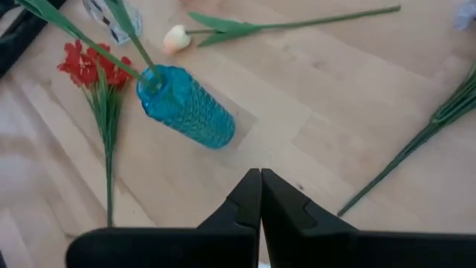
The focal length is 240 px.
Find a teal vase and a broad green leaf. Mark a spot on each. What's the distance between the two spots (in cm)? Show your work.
Teal vase: pixel (181, 105), depth ≈ 21.2 cm
Broad green leaf: pixel (233, 33), depth ≈ 35.1 cm
Difference in the image plane ≈ 12.9 cm
Depth difference = 35.1 - 21.2 = 13.9 cm
Straight-line distance = √(difference in the image plane² + depth difference²) = √(12.9² + 13.9²) = 19.0 cm
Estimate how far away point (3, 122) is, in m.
0.490
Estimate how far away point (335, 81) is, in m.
0.289
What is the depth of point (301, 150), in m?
0.278
